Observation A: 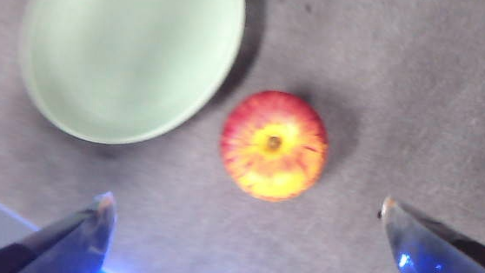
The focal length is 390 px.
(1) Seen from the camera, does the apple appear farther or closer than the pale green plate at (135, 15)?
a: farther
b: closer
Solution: b
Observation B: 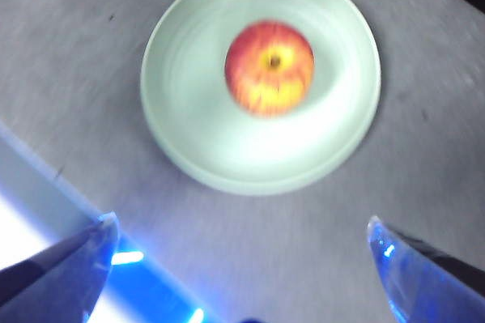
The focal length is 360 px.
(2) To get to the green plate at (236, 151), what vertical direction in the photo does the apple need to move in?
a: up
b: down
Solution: b
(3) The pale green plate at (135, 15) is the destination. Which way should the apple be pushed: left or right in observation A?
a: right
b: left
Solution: b
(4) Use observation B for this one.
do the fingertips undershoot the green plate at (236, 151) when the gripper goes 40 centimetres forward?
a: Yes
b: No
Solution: b
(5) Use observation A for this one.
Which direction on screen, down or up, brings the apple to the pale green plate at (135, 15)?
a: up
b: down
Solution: a
